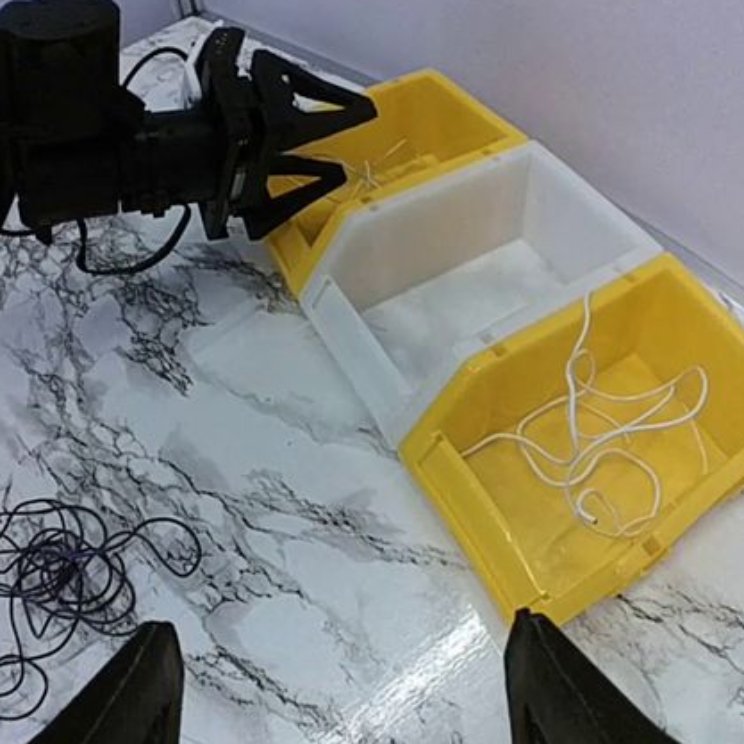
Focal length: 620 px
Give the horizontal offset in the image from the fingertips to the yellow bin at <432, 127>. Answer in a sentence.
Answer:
Seen from the wrist camera, the yellow bin at <432, 127> is offset from the fingertips by 7.5 centimetres to the right.
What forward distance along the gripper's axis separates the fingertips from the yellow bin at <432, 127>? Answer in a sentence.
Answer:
Along where the gripper points, the separation between its tips and the yellow bin at <432, 127> is 43.1 centimetres.
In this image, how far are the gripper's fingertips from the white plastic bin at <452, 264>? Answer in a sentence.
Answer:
From the end effector fingertips to the white plastic bin at <452, 264> it is 34.3 centimetres.
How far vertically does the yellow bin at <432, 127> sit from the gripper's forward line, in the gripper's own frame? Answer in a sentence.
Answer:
The vertical component of the yellow bin at <432, 127>'s offset from the gripper axis, in the wrist image, is 3.6 centimetres up.
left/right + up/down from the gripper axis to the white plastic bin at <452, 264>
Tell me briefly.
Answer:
Shift 7.7 centimetres to the right and 4.6 centimetres down.
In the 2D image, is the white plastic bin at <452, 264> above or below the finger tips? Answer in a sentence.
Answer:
The white plastic bin at <452, 264> appears above the finger tips in the 2D image.
